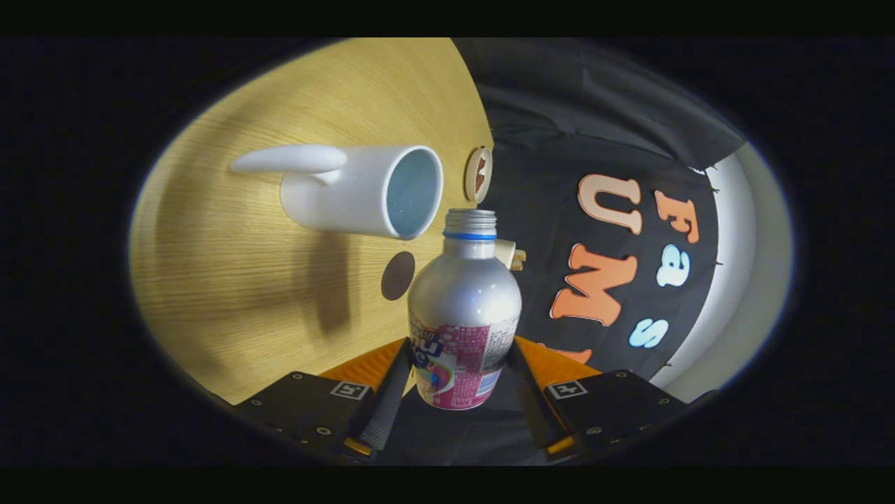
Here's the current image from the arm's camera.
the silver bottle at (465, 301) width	6.2cm.
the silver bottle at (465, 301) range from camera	10.5cm.
